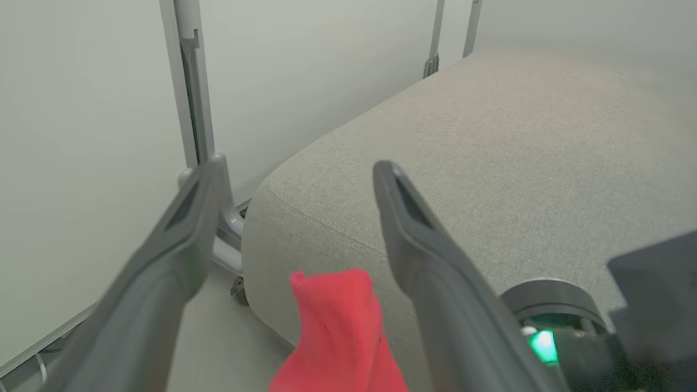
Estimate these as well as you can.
Q: distance camera the spot at 521,139
[A] 471.3 cm [B] 123.3 cm [C] 241.1 cm [D] 63.1 cm
A: [D]
Q: How far is the spot at 450,85 from me, looking through this camera?
[A] 48.9 cm [B] 85.9 cm
A: [B]
Q: Please determine how far apart the spot at 55,226 and the spot at 269,19 are.
[A] 113.6 cm [B] 237.8 cm [C] 54.2 cm [D] 497.9 cm
A: [C]
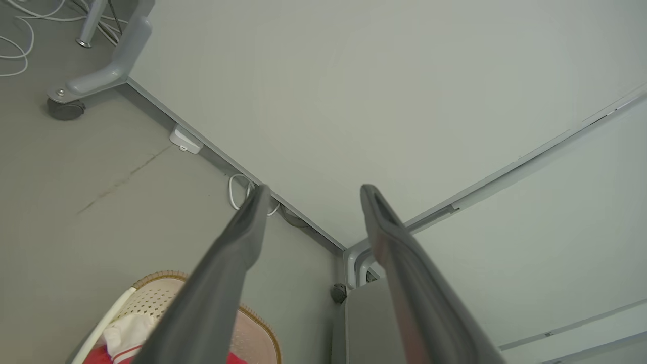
Q: distance camera the spot at 433,208
[A] 55.1 cm [B] 84.6 cm
A: [B]
Q: How far is the spot at 344,337 from me, looking through this camera?
[A] 64.3 cm [B] 44.5 cm [C] 133.9 cm [D] 92.8 cm
A: [A]
Q: Please determine how far apart the spot at 289,209 and the spot at 196,135 are.
[A] 26.4 cm [B] 38.2 cm
A: [B]
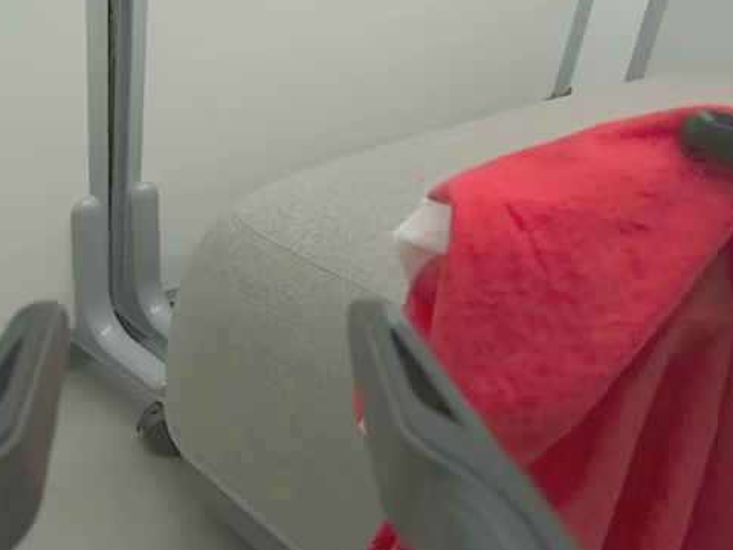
Q: distance camera the spot at 25,263
[A] 73.7 cm [B] 127.6 cm [C] 220.9 cm
A: [A]
Q: How far is the spot at 483,452 from me, looking through this camera?
[A] 1.8 cm [B] 7.8 cm [C] 3.7 cm
A: [B]
Q: Please determine how far apart the spot at 245,164 and the spot at 510,237 are.
[A] 53.2 cm [B] 79.8 cm [C] 119.6 cm [D] 179.2 cm
A: [B]
